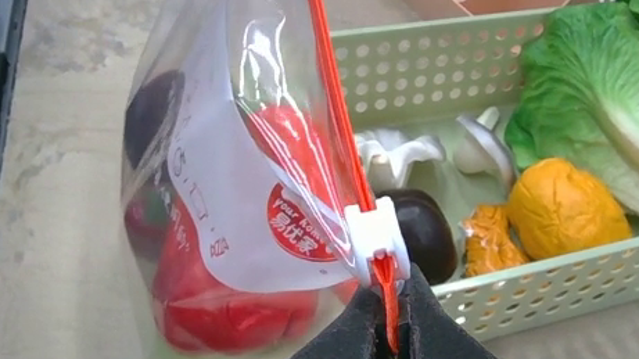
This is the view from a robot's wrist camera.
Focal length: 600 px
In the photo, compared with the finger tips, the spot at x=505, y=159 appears higher.
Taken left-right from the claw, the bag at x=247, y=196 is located 3.7 centimeters left.
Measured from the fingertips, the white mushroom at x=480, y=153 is 25.2 centimeters away.
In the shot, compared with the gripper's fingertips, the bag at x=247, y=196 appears higher.
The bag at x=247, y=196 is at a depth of 15.3 centimeters.
